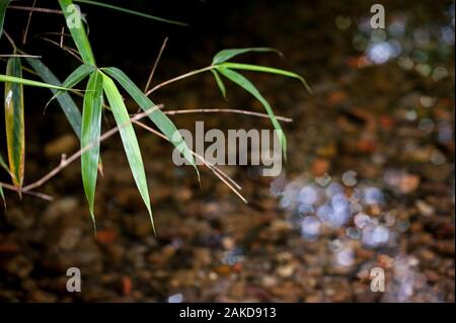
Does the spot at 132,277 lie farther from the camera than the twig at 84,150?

yes

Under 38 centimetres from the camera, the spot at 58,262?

no

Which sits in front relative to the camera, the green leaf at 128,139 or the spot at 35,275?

green leaf at 128,139

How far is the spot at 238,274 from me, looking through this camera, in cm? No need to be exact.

94

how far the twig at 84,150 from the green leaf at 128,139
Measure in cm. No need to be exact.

4

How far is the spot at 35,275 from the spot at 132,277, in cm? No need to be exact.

11

